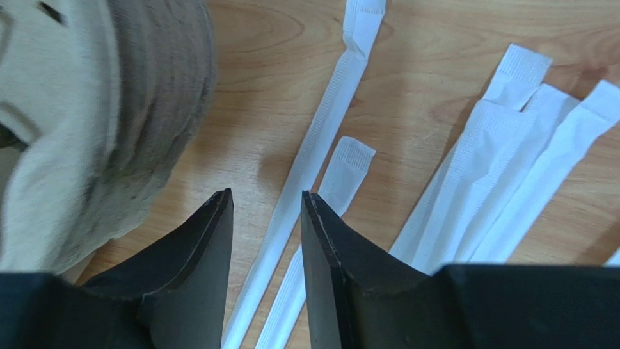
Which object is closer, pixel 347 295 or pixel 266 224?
pixel 347 295

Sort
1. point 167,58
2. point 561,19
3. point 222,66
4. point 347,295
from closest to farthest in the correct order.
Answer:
point 347,295
point 167,58
point 561,19
point 222,66

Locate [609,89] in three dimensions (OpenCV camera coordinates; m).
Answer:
(0.094, -0.027, 0.138)

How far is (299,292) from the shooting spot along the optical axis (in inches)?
7.02

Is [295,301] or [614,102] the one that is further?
[295,301]

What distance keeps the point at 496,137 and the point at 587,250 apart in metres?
0.052

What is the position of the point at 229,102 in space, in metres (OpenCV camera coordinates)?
(-0.033, -0.029, 0.164)

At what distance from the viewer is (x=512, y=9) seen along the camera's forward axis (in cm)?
14.0

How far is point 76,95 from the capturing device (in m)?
0.073

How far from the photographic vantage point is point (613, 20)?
137 millimetres

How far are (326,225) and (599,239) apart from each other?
10.7 cm

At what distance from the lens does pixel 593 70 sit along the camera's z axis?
0.463ft

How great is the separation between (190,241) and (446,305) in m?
0.073

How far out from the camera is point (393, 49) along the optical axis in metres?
0.149

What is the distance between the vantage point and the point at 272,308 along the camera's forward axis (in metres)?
0.183

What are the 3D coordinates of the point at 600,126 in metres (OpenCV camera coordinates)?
(0.093, -0.016, 0.142)

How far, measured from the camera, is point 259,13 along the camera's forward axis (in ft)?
0.500

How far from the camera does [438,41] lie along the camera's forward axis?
146 millimetres

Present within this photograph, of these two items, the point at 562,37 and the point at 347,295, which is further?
the point at 562,37

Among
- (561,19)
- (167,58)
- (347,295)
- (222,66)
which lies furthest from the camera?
(222,66)

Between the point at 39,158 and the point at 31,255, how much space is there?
0.075 ft

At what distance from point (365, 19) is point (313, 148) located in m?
0.051

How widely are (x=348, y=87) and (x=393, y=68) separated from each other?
1.7cm
